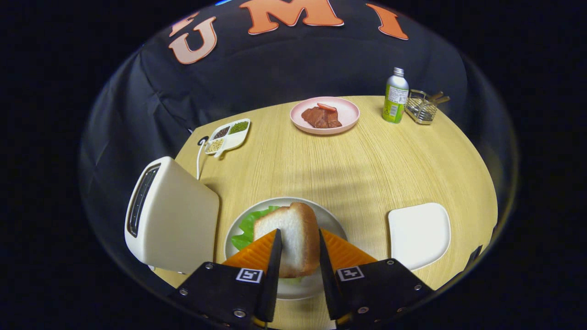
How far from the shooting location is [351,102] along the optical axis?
1.351 feet

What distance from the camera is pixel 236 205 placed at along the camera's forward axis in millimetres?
287

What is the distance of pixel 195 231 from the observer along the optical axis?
7.26 inches

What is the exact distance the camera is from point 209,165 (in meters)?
0.38

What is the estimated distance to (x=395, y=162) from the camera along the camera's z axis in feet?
0.93

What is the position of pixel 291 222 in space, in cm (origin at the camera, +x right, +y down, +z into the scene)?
(-0.5, 5.9, 14.3)

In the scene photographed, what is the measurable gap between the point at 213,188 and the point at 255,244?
27.3cm

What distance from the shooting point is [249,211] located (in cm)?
23.9

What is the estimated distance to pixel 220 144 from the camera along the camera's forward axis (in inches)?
16.29

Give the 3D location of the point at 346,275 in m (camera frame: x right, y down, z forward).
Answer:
(0.027, 0.066, 0.061)

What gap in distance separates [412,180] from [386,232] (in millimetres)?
142

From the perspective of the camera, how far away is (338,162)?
31.2 centimetres

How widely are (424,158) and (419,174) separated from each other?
68 millimetres

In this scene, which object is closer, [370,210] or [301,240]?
[301,240]

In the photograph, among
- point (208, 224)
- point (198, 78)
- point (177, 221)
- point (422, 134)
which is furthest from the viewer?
point (198, 78)

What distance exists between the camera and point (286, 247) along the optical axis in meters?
0.13

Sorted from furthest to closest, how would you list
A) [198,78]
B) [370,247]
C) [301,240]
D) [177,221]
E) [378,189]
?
[198,78] → [378,189] → [370,247] → [177,221] → [301,240]

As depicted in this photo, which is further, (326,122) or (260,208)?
(326,122)

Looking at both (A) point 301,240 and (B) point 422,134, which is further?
(B) point 422,134

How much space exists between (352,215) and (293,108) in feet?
1.27

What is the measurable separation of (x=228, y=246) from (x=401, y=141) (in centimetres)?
46.2

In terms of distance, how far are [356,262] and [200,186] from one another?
0.27 m

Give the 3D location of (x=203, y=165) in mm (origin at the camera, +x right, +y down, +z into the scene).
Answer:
(-280, -21, 390)
